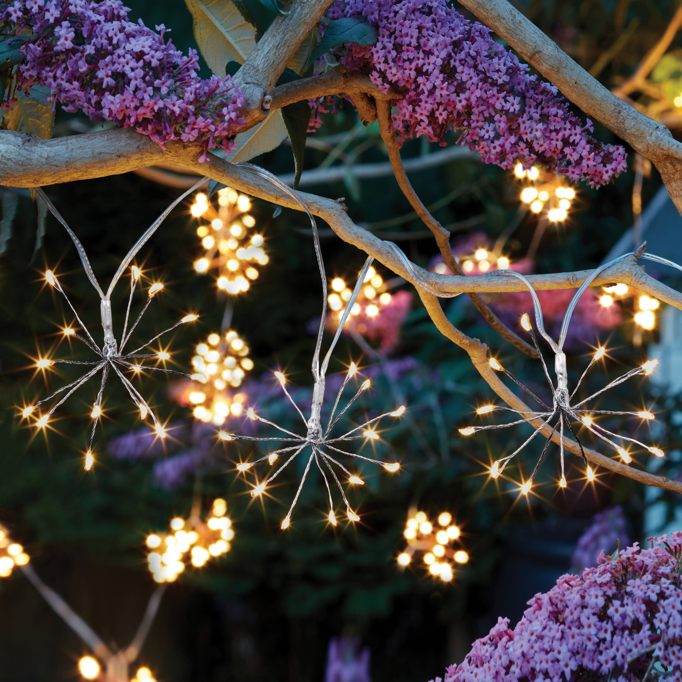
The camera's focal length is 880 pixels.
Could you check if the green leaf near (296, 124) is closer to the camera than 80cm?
Yep.
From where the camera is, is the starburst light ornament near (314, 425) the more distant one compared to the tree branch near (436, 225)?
Nope.
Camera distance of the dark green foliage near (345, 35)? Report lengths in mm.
502
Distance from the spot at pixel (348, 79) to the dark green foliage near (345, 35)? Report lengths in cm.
3.7
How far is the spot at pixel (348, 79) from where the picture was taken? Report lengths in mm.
537
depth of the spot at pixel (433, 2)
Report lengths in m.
0.522
